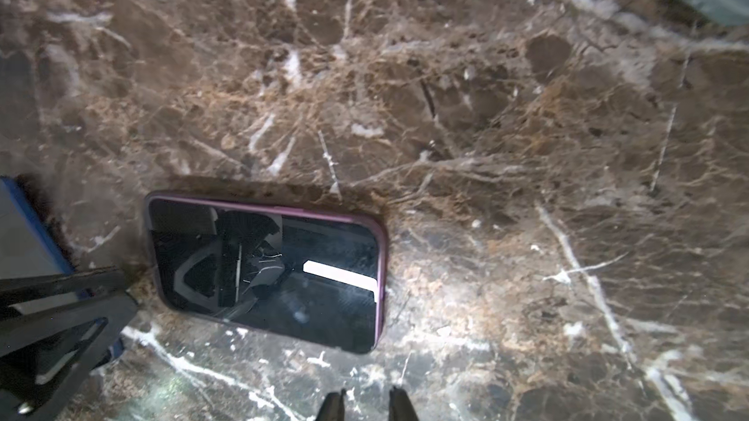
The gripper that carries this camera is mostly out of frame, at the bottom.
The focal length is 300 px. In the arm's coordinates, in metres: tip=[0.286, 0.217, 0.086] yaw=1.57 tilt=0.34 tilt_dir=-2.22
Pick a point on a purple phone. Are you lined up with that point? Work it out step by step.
Purple phone: at (276, 269)
Going straight down, the gripper lands at: (400, 297)
Gap right in the picture ≈ -0.069 m
Gap up in the picture ≈ 0.012 m
Picture right, in the arm's axes = (cos(yaw), sin(yaw)) = (cos(1.57), sin(1.57)) = (0.001, 1.000)
Picture up, in the arm's axes = (-sin(yaw), cos(yaw)) = (-1.000, 0.001)
Move = gap right × picture right + gap up × picture up = -0.069 × (0.001, 1.000) + 0.012 × (-1.000, 0.001) = (-0.012, -0.069) m
Goal = tip + move = (0.286, 0.217) + (-0.012, -0.069) = (0.274, 0.148) m
Distance to move = √((-0.012)² + (-0.069)²) = 0.070 m
Lined up (within 0.02 m)? 0.070 ≥ 0.02, so no
